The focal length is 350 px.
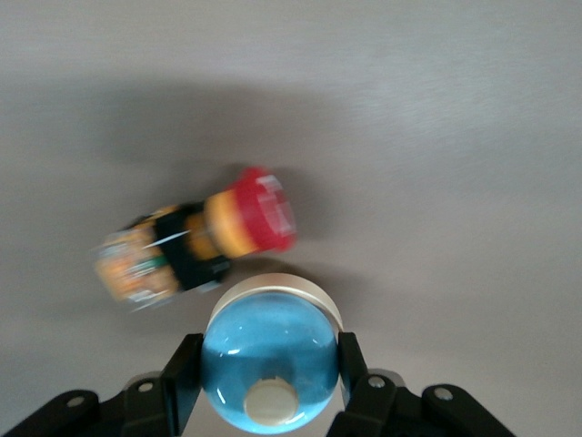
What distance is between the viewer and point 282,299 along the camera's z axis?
139mm

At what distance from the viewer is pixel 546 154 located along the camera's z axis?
161 mm

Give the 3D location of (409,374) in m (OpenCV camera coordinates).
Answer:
(0.066, 0.088, 0.199)

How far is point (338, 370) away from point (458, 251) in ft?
0.28

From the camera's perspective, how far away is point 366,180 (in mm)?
165

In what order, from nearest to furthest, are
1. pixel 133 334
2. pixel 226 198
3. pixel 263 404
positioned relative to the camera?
pixel 263 404, pixel 226 198, pixel 133 334

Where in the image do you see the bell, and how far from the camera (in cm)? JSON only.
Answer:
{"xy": [270, 355], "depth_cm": 12.8}

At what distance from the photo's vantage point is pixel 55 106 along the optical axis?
15.4 cm

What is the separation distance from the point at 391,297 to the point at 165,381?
0.382 ft

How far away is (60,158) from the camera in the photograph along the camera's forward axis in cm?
16.1

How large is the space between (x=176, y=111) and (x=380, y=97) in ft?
0.29

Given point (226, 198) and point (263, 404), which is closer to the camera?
point (263, 404)

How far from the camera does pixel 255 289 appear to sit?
14.7 centimetres

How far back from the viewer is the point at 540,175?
164mm

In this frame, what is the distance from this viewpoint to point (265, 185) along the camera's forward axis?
0.14 m

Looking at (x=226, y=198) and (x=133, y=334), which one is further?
(x=133, y=334)

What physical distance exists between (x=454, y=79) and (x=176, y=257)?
141mm

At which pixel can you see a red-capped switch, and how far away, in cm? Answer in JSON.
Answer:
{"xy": [195, 242], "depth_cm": 14.5}

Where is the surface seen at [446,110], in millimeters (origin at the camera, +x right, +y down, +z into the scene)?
(68, -49, 155)
